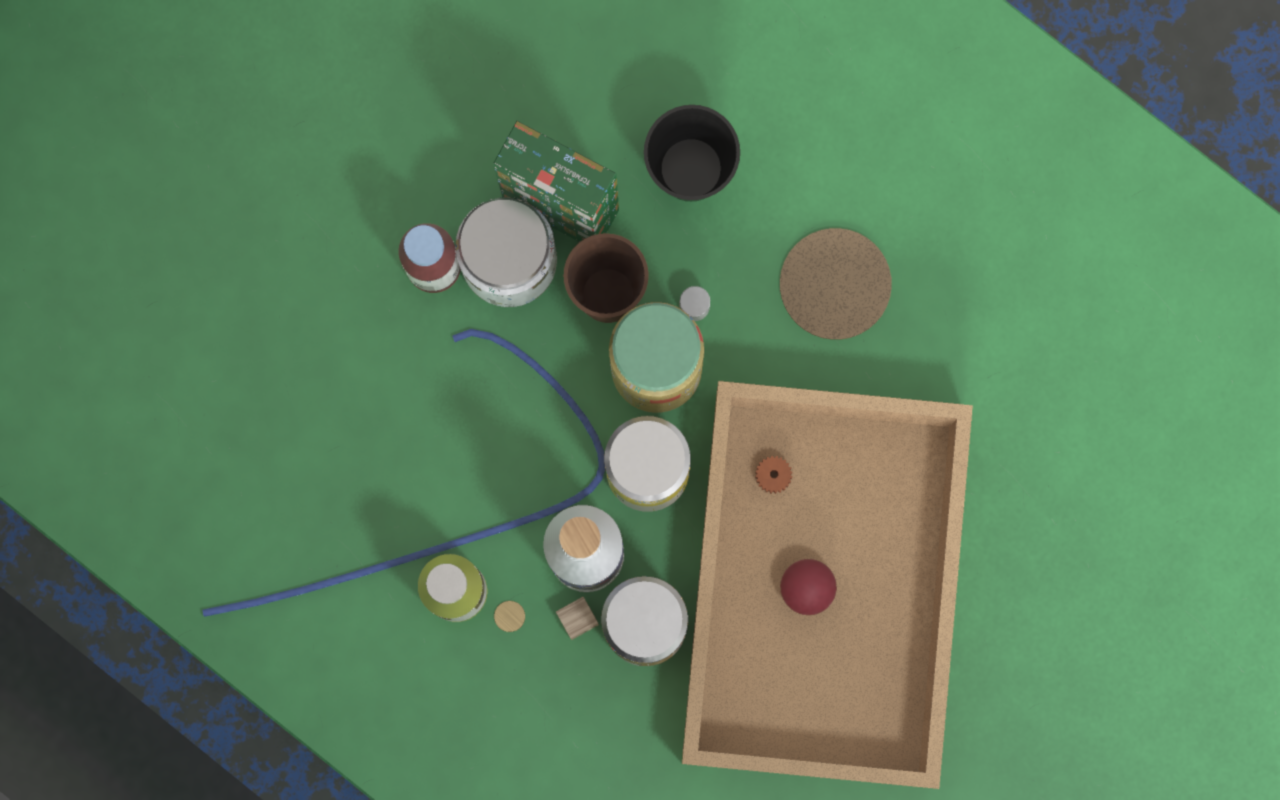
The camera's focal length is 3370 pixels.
does the camera sit more than 2 m from the cylinder at <695, 302>
Answer: yes
depth of the cup at <692, 152>
Answer in m.
Answer: about 2.73 m
How far off is pixel <838, 671> from whoever took this picture in m?
Answer: about 2.69 m
Looking at this photo, what's the depth of pixel <1069, 610> in m?
Answer: about 2.70 m
Let me know the depth of the coin at <509, 616>. Answer in m.
Answer: about 2.70 m
What depth does the camera see pixel <865, 110> at in m?
Answer: about 2.74 m
Distance between the cylinder at <695, 302> and the cup at <692, 152> please
Answer in m.
Answer: about 0.13 m
Along the viewing direction, how far away is pixel <881, 276> in m?
Answer: about 2.72 m
